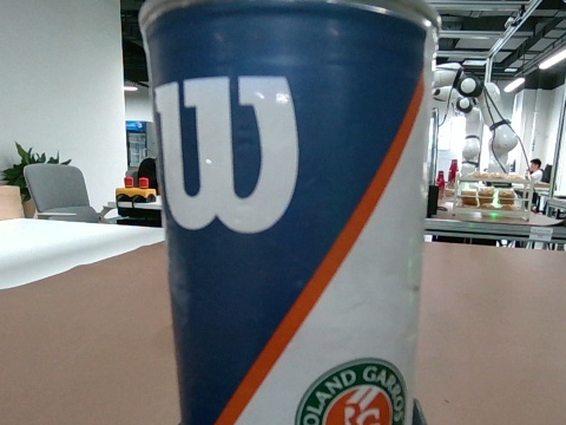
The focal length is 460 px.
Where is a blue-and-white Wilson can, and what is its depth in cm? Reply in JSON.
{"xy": [291, 80], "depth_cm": 8.5}
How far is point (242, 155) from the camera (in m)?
0.089
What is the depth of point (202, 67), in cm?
8.8
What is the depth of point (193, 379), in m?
0.106
